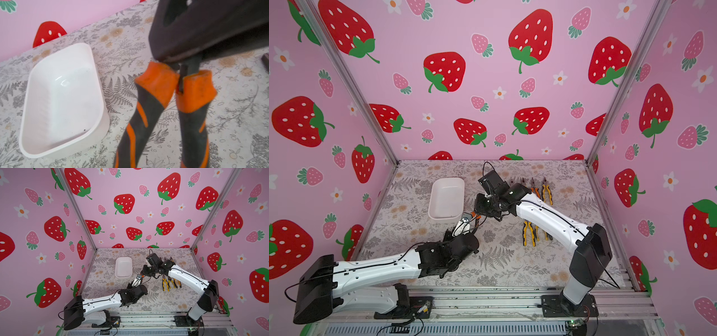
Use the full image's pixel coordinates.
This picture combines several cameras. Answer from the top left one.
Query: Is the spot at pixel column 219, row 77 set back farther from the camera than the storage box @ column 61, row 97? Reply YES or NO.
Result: NO
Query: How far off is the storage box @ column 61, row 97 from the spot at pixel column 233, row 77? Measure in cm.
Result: roughly 36.2 centimeters
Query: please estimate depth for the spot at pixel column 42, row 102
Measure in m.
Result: roughly 0.315 meters
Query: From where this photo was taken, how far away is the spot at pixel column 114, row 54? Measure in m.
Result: roughly 0.385 meters
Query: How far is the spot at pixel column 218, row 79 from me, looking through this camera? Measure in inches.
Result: roughly 10.9 inches
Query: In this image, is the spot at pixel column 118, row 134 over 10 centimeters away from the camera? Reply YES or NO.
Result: YES
